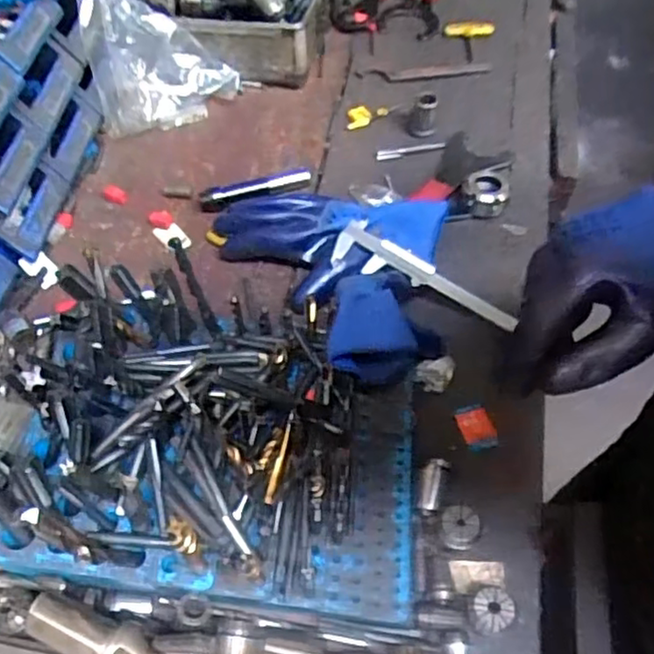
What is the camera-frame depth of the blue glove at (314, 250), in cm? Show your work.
Opposite edges: (212, 234), (437, 246)
Actual span across the view ≈ 21.6 cm
Span in pixels = √((437 − 212)² + (246 − 234)²) = 225 px
Focal length ≈ 650 px
Distance = focal length × actual span / span in pixels = 650 × 21.6 / 225 = 62.4 cm
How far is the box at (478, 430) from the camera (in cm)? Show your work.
Opposite edges: (466, 407), (486, 448)
Actual span across the view ≈ 3.9 cm
Span in pixels = √((486 − 466)² + (448 − 407)²) = 46 px
Distance = focal length × actual span / span in pixels = 650 × 3.9 / 46 = 55.1 cm
